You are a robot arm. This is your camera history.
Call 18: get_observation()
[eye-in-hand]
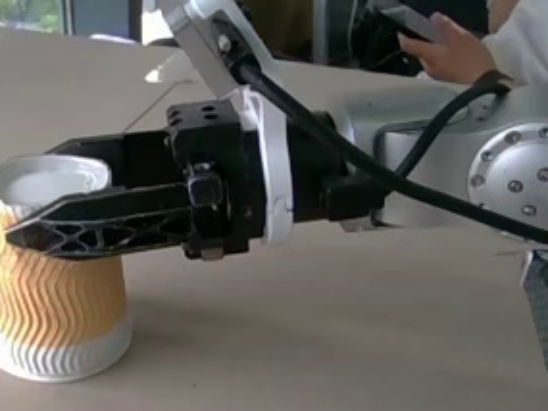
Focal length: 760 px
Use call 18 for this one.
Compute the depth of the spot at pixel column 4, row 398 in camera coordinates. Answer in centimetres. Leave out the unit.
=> 31.4
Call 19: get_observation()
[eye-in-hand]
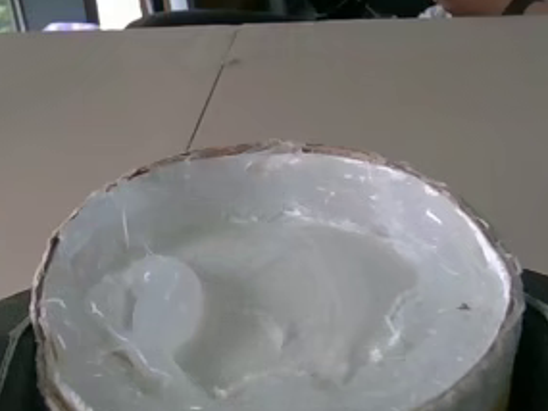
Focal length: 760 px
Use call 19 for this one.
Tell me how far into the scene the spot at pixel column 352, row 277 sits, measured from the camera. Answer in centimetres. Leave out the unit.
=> 8.4
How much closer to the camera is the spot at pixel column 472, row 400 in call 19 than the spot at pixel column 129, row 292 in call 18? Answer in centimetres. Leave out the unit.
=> 32.1
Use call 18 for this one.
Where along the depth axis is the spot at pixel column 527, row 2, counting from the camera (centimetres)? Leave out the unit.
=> 100.0
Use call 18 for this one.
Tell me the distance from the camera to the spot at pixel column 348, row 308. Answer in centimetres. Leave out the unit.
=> 39.6
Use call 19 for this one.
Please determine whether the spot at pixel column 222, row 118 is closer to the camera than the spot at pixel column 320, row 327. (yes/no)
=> No
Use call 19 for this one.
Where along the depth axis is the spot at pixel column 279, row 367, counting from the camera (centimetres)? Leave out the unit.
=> 7.3
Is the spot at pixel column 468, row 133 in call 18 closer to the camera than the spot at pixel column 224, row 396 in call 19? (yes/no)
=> No
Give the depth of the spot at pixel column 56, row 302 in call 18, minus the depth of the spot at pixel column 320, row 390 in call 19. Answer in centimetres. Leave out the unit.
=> 24.6
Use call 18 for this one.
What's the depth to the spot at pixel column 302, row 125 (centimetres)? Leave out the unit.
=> 27.5
